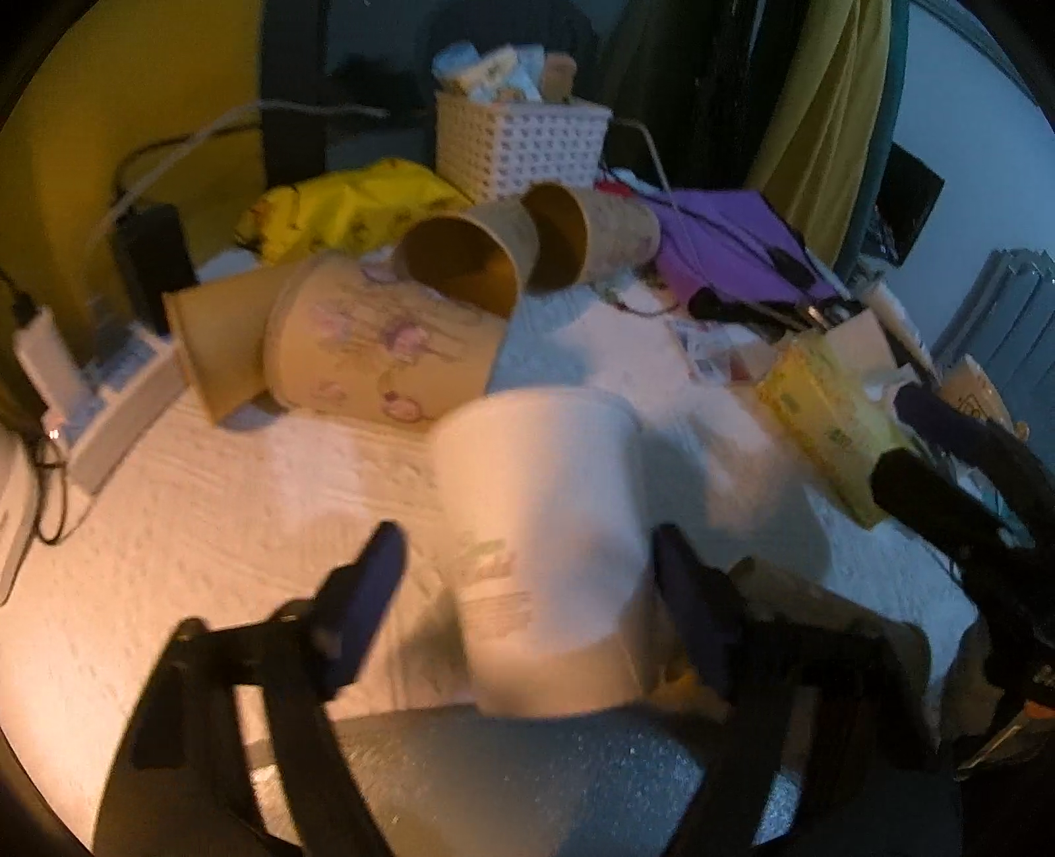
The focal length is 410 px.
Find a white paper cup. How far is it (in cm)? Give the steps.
Position in the image: (536, 471)
Edge pixels: (452, 561), (648, 543)
Apparent span = √((648 - 452)² + (561 - 543)²) = 197 px
Physical span ≈ 5.2 cm
Depth = focal length × physical span / apparent span = 410 × 5.2 / 197 = 10.8 cm
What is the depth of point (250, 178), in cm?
18.2
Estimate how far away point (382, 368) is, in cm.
13.6
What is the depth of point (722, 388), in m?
0.224
